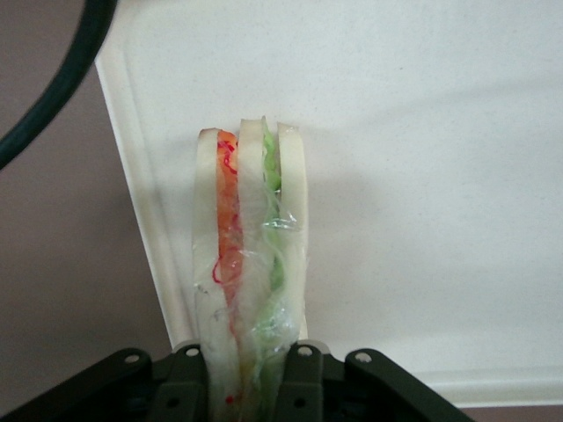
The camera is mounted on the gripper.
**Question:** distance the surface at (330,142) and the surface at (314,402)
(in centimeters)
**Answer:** 13.8 cm

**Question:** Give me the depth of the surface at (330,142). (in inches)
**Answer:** 7.5 in

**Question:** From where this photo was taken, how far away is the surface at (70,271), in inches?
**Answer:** 9.2 in

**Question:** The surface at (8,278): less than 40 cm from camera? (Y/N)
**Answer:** Y

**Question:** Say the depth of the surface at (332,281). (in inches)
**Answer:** 8.4 in

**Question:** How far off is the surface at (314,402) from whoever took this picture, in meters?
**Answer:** 0.086 m

